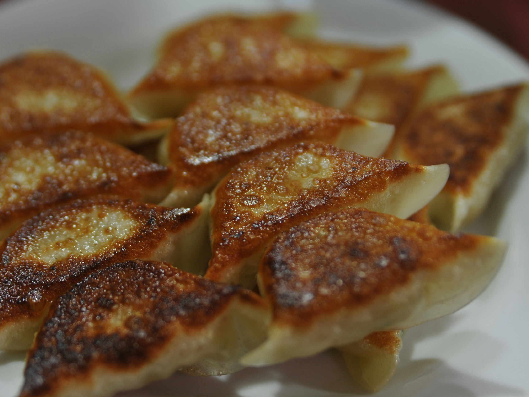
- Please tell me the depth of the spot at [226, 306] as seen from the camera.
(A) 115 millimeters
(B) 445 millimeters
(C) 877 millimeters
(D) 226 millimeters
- D
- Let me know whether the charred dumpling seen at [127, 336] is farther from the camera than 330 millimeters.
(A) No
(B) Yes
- A
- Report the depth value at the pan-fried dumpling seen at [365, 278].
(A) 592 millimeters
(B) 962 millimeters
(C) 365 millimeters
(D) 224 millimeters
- D
